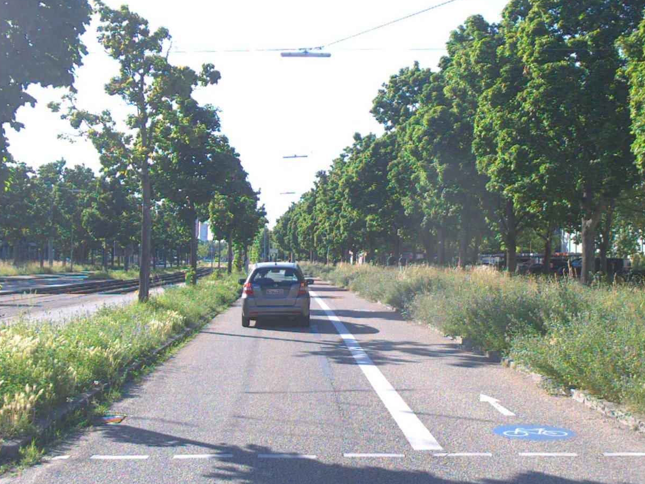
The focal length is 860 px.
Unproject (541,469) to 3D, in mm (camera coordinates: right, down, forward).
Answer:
(1646, 1631, 6452)

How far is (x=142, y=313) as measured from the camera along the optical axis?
17612 mm

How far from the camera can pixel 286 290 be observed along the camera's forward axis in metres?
20.0

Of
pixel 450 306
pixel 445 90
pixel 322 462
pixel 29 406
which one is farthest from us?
pixel 445 90

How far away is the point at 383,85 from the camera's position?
2719 inches

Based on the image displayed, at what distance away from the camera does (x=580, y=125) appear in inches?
1217

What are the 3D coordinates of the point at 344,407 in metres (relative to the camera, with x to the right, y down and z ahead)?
(0.24, 1.71, 9.31)

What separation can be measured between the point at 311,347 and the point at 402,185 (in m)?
41.0

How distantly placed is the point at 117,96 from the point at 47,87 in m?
9.41

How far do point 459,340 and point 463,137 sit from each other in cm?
2460

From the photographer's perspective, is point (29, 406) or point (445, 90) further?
point (445, 90)

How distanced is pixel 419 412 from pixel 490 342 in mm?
5368

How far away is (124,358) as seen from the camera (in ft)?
39.2

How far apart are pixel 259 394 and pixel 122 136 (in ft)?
37.4

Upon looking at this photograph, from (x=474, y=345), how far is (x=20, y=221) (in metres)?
71.6

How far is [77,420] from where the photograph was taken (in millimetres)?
8611

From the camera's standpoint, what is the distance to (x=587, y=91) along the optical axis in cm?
2879

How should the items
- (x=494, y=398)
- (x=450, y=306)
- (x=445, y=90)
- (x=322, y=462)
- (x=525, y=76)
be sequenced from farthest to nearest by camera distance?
1. (x=445, y=90)
2. (x=525, y=76)
3. (x=450, y=306)
4. (x=494, y=398)
5. (x=322, y=462)

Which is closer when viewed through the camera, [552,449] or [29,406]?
[552,449]

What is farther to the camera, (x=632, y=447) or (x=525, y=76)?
(x=525, y=76)

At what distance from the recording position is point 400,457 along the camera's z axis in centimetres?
685

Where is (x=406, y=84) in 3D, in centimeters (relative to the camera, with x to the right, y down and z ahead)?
(634, -1136, 6573)

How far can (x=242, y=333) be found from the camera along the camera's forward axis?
18.8 meters
